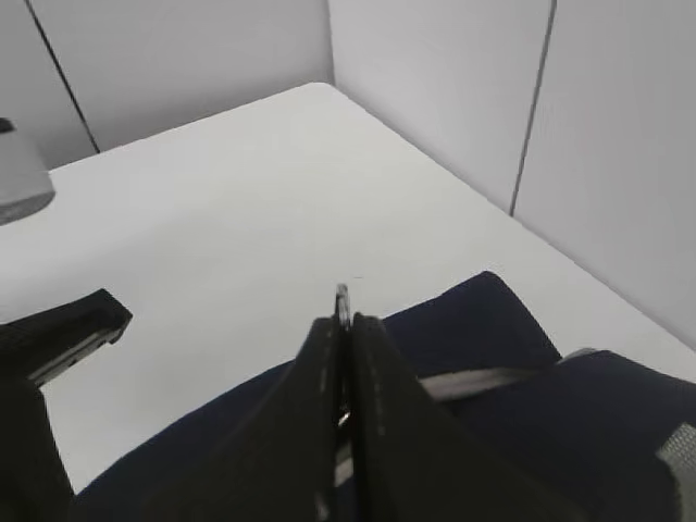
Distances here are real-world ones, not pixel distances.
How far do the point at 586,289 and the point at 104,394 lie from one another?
1.468 feet

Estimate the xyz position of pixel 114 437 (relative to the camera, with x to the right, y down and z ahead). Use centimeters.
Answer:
(-18.6, 15.5, 42.4)

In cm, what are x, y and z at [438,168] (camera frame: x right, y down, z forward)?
(11.2, -9.3, 67.7)

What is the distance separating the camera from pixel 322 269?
1.828ft

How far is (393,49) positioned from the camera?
681mm

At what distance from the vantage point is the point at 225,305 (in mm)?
526

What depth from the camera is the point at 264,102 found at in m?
0.828

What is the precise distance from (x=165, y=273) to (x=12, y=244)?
0.652 feet

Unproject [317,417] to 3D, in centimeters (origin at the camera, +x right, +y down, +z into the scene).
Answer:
(-0.5, 2.6, 7.9)

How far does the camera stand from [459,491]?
6.0 centimetres

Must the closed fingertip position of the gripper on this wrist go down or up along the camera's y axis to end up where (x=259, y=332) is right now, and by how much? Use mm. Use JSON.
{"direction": "down", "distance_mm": 60}

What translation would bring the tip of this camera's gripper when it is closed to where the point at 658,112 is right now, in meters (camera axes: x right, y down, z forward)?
(0.235, -0.123, 0.289)

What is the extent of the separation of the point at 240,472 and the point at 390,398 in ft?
0.089

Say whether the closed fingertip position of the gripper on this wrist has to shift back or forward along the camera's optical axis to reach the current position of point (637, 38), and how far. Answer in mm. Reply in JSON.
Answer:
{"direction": "forward", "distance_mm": 278}

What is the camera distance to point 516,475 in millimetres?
64

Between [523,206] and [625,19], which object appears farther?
[523,206]

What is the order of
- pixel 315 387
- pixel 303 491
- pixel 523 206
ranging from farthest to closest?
pixel 523 206
pixel 315 387
pixel 303 491

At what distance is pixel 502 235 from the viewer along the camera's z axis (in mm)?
579

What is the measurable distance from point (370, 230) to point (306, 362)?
19.93 inches

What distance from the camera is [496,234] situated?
581mm

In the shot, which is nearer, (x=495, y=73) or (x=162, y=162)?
(x=495, y=73)

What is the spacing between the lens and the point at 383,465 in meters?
0.066

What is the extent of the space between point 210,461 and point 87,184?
0.709 metres

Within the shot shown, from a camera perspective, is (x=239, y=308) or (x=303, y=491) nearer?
(x=303, y=491)

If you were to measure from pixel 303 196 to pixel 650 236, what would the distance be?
37.0 cm

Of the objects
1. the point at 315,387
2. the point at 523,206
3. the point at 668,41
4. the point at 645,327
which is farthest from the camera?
the point at 523,206

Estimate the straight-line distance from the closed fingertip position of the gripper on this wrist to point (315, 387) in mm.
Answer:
35
